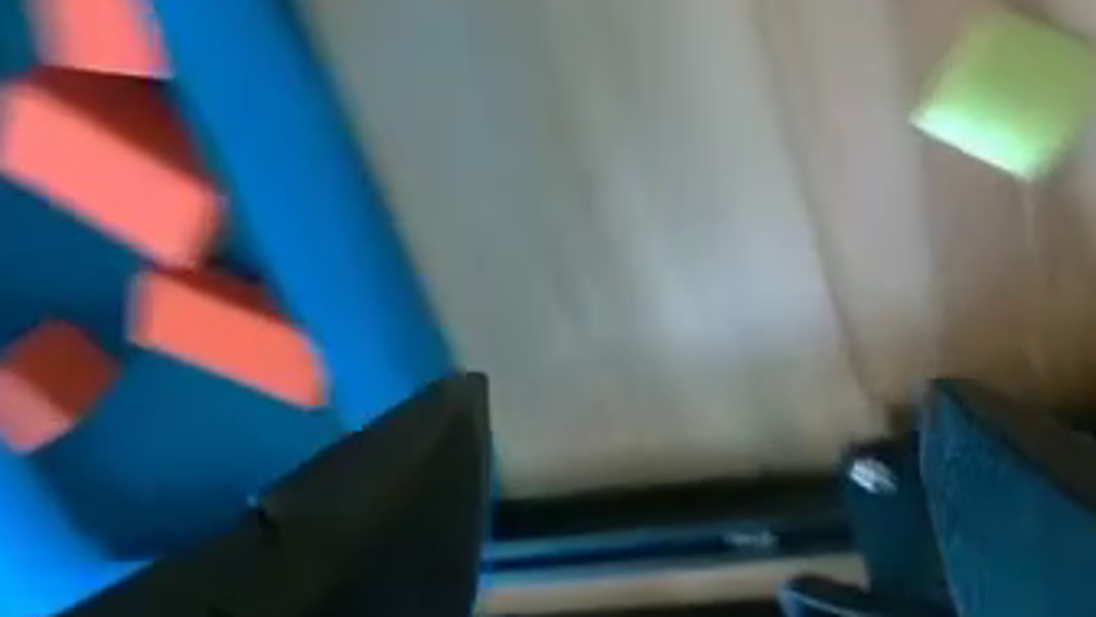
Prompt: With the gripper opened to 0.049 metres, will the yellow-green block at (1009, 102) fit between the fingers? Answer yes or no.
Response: Yes

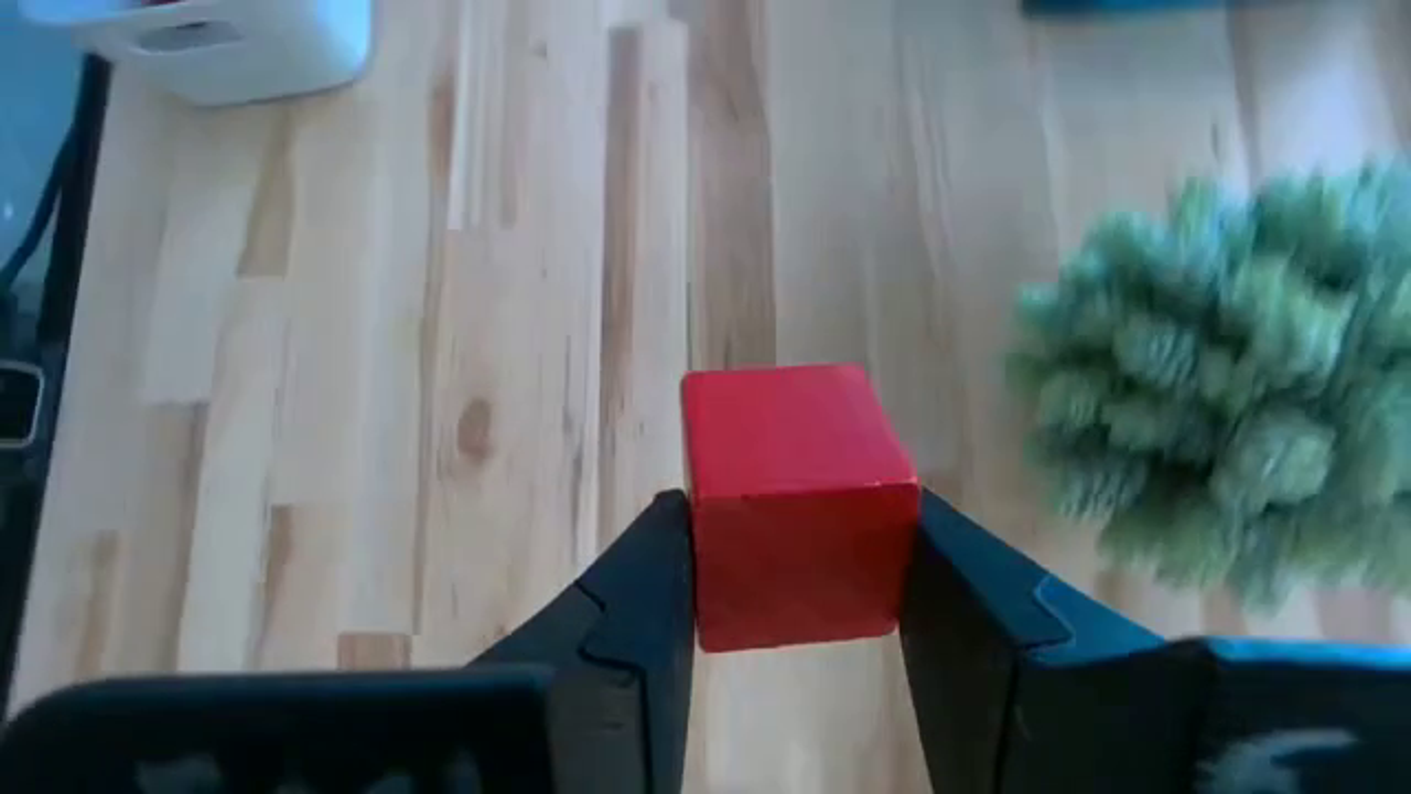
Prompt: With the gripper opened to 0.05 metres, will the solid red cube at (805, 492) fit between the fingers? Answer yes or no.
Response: Yes

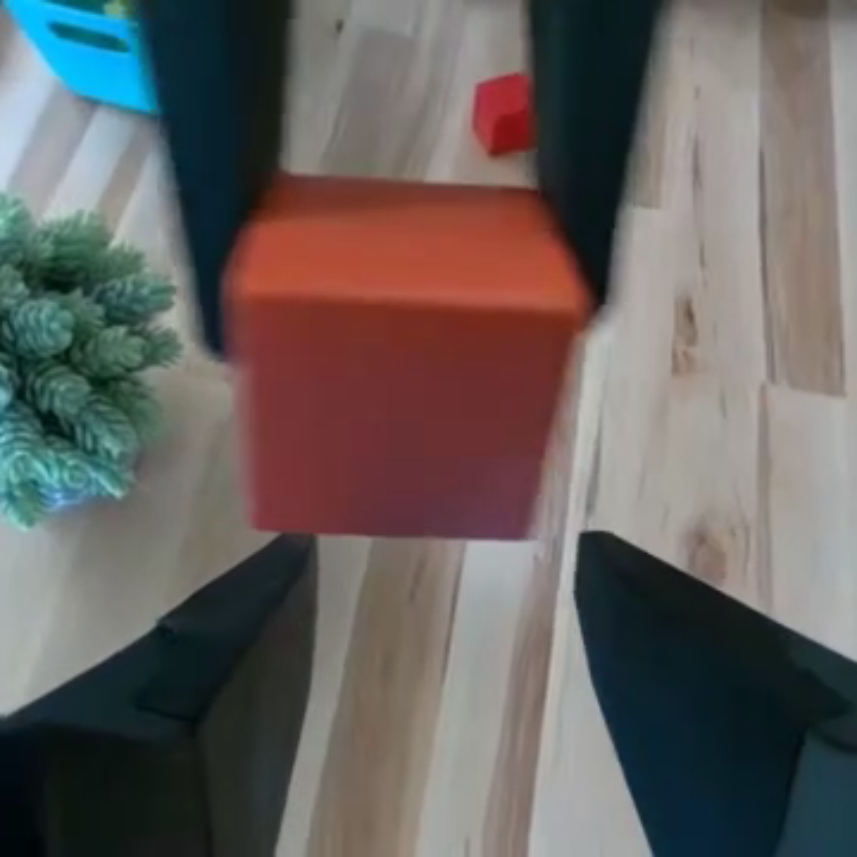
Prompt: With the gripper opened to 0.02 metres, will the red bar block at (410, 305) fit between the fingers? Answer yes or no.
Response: No

